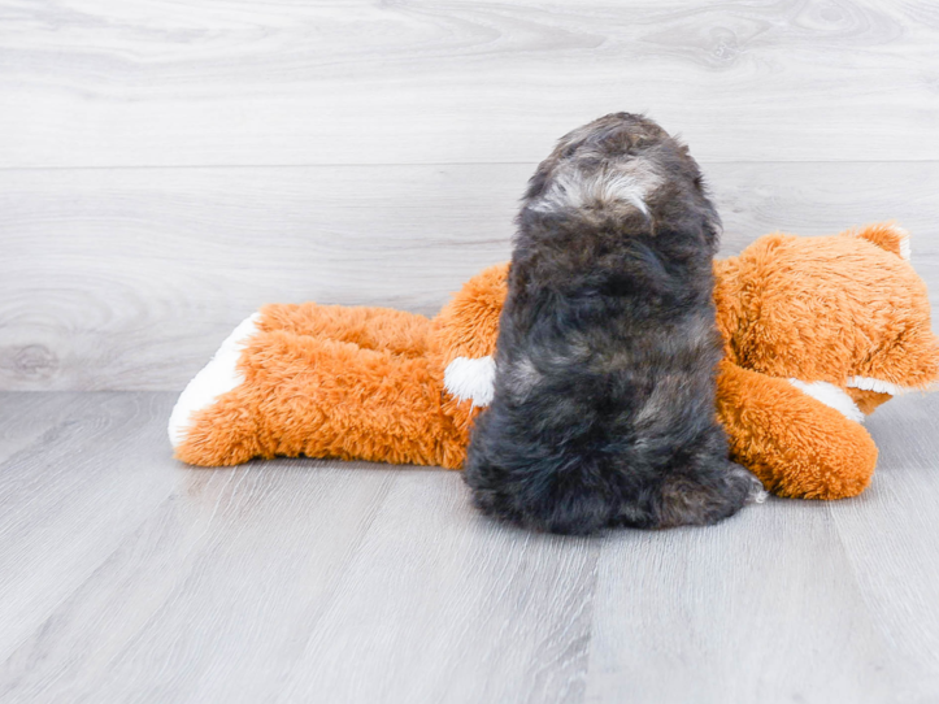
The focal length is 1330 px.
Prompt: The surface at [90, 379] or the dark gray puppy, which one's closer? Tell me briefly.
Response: That would be the dark gray puppy.

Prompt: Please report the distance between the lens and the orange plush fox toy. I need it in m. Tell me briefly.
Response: 0.895 meters.

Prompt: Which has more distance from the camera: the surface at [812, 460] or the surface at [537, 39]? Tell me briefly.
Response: I think the surface at [537, 39].

